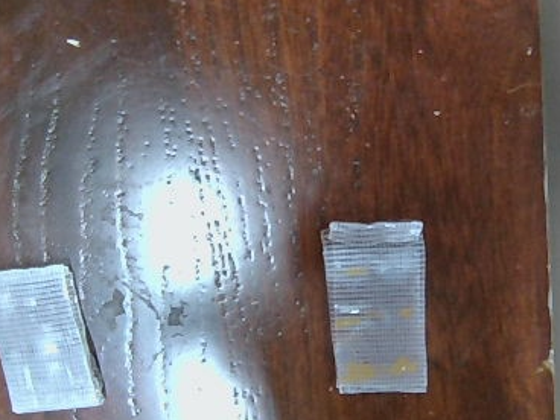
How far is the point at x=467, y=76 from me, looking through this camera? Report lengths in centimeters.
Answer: 21.2 cm, roughly.
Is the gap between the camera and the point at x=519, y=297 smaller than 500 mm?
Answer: Yes.
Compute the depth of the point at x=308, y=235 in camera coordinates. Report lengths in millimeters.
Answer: It's about 225 mm away.
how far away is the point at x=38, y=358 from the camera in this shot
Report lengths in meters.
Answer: It's about 0.237 m away.
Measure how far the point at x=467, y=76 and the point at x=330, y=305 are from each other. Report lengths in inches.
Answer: About 3.3 in, straight-line.
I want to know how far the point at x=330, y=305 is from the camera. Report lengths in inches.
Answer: Roughly 9.0 in.
